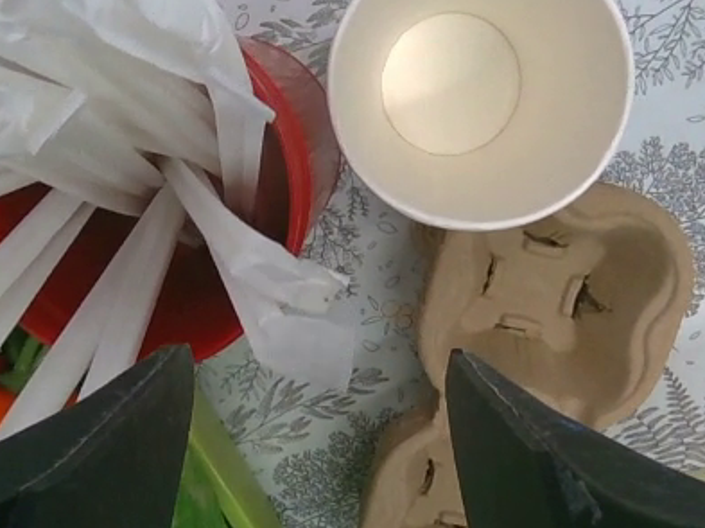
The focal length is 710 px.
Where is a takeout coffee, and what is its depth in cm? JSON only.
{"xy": [479, 83], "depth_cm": 30.4}
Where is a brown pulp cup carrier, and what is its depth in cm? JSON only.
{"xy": [573, 300], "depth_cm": 32.7}
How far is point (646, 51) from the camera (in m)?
0.317
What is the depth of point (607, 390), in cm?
30.4
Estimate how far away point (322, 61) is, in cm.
33.0
